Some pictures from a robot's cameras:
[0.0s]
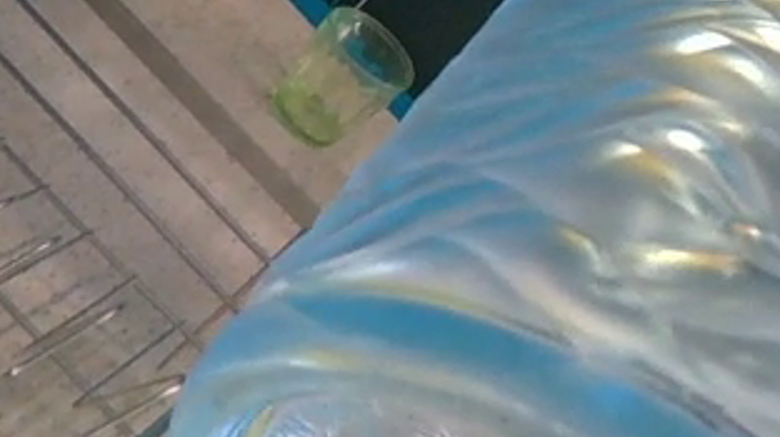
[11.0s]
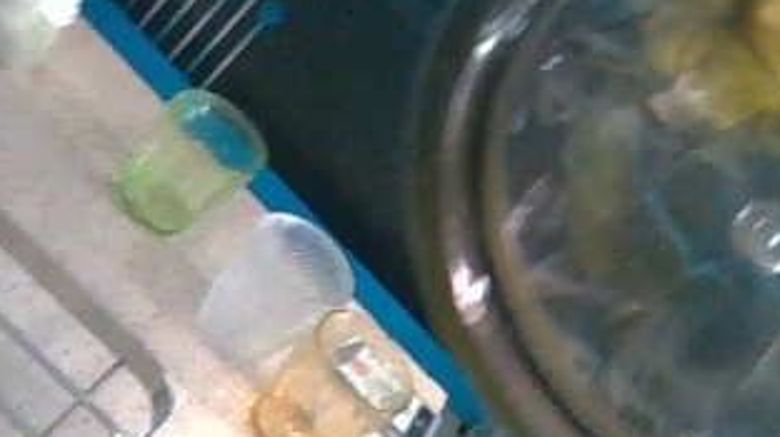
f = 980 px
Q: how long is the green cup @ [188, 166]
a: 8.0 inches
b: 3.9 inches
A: b
